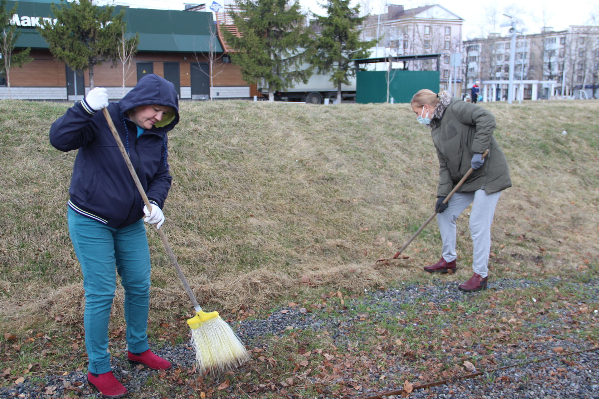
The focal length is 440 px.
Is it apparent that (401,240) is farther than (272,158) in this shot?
No

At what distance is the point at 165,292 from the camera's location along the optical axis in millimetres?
4180

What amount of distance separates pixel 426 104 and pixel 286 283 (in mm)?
2331

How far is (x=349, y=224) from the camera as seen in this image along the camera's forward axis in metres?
6.37

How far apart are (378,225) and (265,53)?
50.8 feet

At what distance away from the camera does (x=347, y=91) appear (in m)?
22.5

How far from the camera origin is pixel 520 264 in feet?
18.1

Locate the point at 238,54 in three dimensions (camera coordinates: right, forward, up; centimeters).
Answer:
(-287, 2061, 680)

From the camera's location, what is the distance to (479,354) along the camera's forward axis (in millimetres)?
3297

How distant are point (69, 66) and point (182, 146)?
12904 millimetres

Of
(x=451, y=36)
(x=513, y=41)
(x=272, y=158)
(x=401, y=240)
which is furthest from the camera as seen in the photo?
(x=451, y=36)

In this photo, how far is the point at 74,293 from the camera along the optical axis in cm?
393

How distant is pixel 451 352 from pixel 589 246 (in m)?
4.29

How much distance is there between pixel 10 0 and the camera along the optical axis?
19031 mm

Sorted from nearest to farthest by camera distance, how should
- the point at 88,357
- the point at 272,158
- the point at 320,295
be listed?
the point at 88,357 → the point at 320,295 → the point at 272,158

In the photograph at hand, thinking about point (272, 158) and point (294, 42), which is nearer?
point (272, 158)

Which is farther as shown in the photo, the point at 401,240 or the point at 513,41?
the point at 513,41

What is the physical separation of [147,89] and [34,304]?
7.97 feet

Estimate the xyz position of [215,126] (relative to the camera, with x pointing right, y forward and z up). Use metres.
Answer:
(-1.58, 8.22, 1.36)

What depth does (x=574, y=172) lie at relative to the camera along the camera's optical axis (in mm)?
10547

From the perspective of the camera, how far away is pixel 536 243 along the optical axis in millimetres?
6340

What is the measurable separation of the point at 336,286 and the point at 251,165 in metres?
3.34

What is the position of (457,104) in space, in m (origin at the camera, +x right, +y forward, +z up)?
(1.59, 4.43, 0.96)
